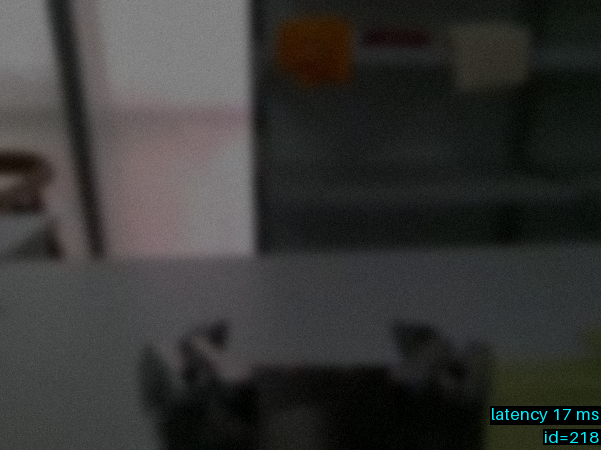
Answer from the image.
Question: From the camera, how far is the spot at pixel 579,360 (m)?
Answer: 0.347 m

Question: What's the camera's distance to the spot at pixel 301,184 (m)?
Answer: 1.174 m

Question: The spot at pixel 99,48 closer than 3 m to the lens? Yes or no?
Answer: yes

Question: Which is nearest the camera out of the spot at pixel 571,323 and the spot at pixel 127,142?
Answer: the spot at pixel 571,323

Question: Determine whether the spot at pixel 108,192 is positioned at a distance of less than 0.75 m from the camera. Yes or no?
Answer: no

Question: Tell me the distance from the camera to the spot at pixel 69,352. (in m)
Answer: 0.341 m

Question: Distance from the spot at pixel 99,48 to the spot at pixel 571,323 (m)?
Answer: 1.636 m

